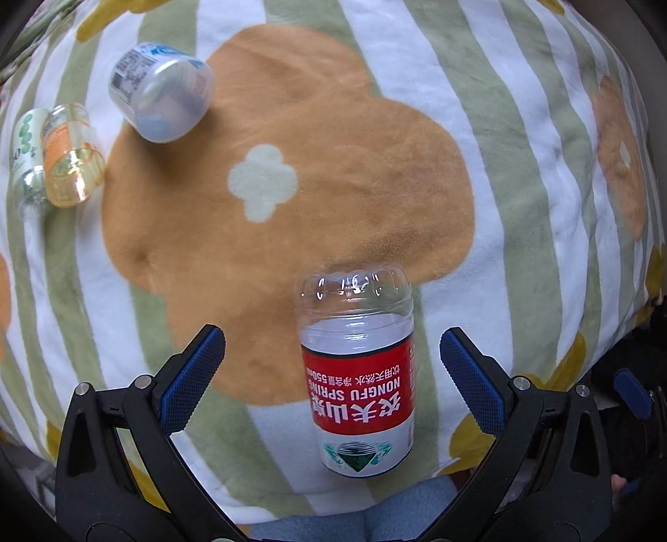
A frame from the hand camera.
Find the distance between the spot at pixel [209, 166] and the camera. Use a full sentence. Seen from the camera, the spot at pixel [209, 166] lies at a depth of 0.135 metres.
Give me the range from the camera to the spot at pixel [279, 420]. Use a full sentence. In camera coordinates, the spot at pixel [279, 420] has a depth of 0.147 metres.
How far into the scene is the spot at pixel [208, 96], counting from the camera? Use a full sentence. The spot at pixel [208, 96] has a depth from the camera of 0.123 metres.
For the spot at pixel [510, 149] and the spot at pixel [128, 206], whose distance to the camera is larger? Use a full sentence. Comparing how far the spot at pixel [510, 149] and the spot at pixel [128, 206] are from the camera, the farther is the spot at pixel [510, 149].
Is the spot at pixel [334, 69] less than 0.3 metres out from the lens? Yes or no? Yes.
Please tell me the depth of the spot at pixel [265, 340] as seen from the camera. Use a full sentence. Looking through the camera, the spot at pixel [265, 340] is about 0.144 metres away.
